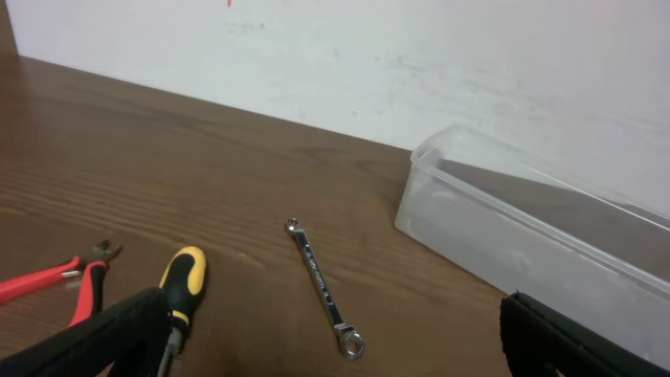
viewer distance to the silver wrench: 27.1 centimeters.
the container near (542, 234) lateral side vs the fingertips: Right.
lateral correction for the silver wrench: Right by 1.2 centimeters.
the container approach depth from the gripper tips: 19.1 centimeters.
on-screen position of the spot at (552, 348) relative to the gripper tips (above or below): Below.
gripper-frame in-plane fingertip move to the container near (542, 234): Right by 19.0 centimeters, down by 10.2 centimeters.
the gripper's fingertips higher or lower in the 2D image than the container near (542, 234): Lower.
